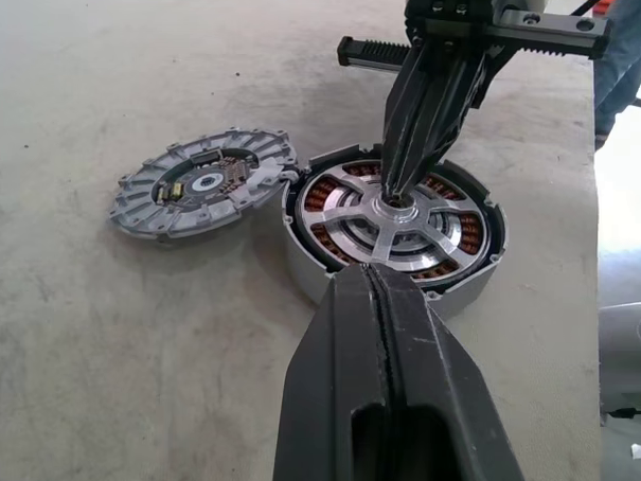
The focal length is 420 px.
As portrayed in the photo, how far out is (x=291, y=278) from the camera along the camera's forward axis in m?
0.18

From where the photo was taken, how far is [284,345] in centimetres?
15.5

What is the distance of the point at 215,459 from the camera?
0.416 ft

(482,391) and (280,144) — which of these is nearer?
(482,391)

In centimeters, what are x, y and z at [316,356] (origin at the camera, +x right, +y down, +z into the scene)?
(-0.1, 1.9, 6.6)

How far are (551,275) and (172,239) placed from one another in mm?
170

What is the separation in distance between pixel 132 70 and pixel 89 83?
0.03m

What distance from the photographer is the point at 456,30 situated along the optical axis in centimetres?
17.0

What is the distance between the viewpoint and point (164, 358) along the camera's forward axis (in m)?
0.15

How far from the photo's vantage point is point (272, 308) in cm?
16.6

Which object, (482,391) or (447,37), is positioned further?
(447,37)

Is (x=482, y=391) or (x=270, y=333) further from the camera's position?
(x=270, y=333)

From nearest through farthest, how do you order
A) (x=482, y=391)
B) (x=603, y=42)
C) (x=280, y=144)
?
(x=482, y=391) → (x=603, y=42) → (x=280, y=144)

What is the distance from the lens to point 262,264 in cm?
18.1

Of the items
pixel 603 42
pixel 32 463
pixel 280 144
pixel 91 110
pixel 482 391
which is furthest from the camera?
pixel 91 110

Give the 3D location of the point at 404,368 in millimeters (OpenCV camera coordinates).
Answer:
(12, 19, 61)

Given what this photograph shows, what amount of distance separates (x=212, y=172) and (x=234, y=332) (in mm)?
85

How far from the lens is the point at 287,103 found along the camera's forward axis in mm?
277

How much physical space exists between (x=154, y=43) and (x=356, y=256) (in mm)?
286

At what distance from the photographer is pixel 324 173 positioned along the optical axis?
0.607 ft

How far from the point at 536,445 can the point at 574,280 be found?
81 mm

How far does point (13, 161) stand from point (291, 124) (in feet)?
0.50

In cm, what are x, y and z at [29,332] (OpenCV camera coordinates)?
(-10.7, 3.4, 15.3)
